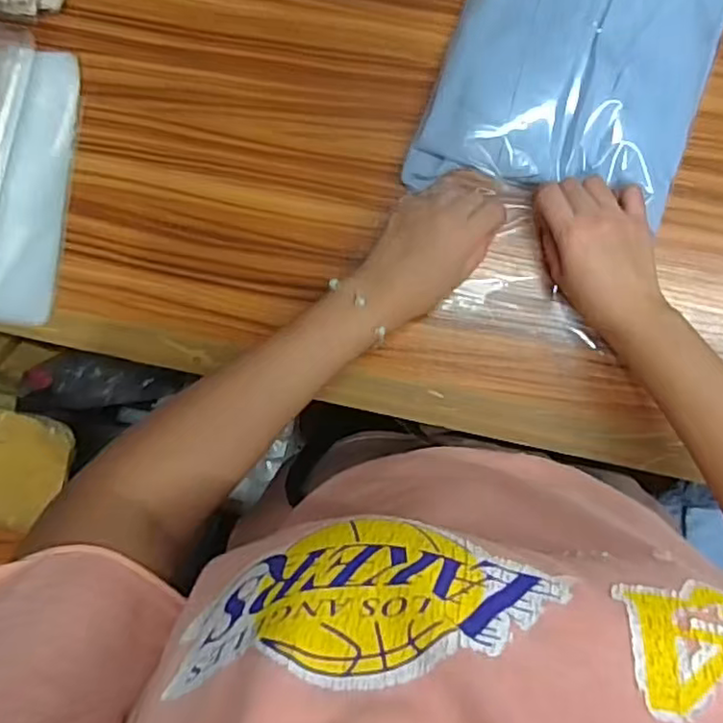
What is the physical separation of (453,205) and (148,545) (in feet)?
0.960

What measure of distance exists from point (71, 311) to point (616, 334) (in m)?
0.431

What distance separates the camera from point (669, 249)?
47.4 cm

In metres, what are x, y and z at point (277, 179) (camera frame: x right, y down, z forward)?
(-0.070, -0.158, 0.514)

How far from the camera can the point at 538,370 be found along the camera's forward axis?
49.6 centimetres

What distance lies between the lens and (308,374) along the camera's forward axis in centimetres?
41.2

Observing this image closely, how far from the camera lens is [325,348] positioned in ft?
1.368

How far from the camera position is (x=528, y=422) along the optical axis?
1.643 ft

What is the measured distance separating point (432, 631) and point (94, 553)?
161mm

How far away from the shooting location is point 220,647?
0.700 feet

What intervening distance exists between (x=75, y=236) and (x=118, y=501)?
0.279 metres

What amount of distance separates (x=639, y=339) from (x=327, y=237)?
254 millimetres

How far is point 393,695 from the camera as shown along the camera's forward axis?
19.5 cm

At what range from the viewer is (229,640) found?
0.214 m

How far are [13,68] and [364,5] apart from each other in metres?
0.297

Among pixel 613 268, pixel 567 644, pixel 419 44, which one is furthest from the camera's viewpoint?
pixel 419 44

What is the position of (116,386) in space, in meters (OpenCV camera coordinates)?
(-0.275, 0.021, 0.736)

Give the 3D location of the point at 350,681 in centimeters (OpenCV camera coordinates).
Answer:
(-0.2, 9.1, 19.8)

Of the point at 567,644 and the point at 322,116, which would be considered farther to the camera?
the point at 322,116

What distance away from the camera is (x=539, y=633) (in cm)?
21.5

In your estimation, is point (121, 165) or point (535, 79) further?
point (121, 165)

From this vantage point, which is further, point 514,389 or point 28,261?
point 28,261

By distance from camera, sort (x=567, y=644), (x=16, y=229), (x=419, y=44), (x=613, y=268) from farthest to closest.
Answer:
(x=16, y=229) → (x=419, y=44) → (x=613, y=268) → (x=567, y=644)
